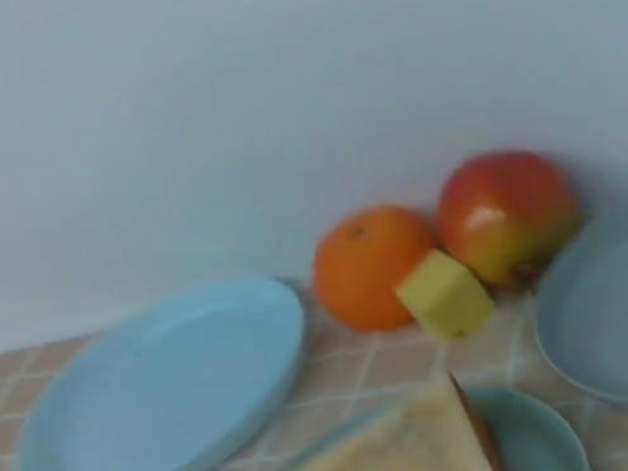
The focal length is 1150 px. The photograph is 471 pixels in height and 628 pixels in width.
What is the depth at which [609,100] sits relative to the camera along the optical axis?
61.0 centimetres

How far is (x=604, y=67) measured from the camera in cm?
59.9

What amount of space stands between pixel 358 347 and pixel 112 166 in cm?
19.5

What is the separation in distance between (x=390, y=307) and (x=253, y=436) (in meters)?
0.105

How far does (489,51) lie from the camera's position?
61.4 cm

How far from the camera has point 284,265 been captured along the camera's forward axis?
0.752m

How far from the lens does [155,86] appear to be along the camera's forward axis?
2.270 feet

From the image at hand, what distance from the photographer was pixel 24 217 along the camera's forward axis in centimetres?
78.8

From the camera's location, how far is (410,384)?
24.29 inches

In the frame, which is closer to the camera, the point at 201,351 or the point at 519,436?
the point at 519,436

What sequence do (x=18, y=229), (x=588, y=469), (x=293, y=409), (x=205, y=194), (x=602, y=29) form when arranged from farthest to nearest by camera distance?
(x=18, y=229) > (x=205, y=194) > (x=293, y=409) > (x=602, y=29) > (x=588, y=469)

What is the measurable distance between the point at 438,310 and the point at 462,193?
6.5 centimetres

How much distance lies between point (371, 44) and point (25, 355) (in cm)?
37.8

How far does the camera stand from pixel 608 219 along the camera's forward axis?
2.030 feet

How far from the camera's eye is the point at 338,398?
63.8cm

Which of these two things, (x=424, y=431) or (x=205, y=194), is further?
(x=205, y=194)

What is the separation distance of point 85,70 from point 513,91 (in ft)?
0.816

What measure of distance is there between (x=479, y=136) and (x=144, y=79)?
0.195m

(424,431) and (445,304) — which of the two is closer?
(424,431)

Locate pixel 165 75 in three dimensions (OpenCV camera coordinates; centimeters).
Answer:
(-8.3, -9.0, 68.5)

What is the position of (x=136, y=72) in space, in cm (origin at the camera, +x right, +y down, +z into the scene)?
(-9.9, -9.2, 69.0)

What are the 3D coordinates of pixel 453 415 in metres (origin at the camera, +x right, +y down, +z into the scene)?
(0.060, 0.079, 0.497)

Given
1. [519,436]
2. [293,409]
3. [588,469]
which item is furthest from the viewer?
[293,409]
